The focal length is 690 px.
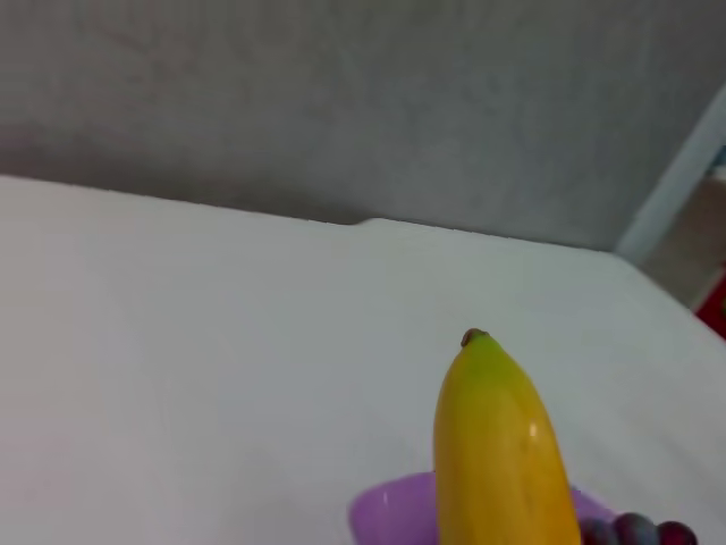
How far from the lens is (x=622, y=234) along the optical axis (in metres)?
0.856

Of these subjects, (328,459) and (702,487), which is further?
(702,487)

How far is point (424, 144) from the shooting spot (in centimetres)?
64.9

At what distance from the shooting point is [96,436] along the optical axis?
322 millimetres

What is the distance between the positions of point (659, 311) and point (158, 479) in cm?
61.2

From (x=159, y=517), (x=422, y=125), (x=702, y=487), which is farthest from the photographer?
(x=422, y=125)

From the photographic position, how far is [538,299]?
65.6 centimetres

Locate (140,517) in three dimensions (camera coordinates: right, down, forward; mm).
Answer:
(-91, 102, 295)

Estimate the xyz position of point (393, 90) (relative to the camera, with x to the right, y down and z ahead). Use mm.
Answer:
(32, -160, 597)

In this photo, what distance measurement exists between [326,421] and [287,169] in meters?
0.277

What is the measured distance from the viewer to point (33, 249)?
41.0 centimetres

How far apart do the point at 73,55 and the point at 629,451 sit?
46.4 cm

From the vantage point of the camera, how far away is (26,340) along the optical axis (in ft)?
1.161

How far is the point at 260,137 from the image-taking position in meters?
0.568

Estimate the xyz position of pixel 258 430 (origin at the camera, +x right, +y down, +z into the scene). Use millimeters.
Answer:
(-51, 82, 364)

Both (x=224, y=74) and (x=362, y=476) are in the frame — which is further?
(x=224, y=74)

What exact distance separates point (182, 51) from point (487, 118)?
300mm

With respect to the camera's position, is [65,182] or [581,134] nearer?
[65,182]

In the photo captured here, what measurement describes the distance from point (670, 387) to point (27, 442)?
1.675ft

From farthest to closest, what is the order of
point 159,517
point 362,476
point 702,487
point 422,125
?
point 422,125
point 702,487
point 362,476
point 159,517

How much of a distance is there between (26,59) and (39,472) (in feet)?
0.924

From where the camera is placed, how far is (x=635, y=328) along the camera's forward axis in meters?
0.688

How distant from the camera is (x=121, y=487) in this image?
30.5 cm
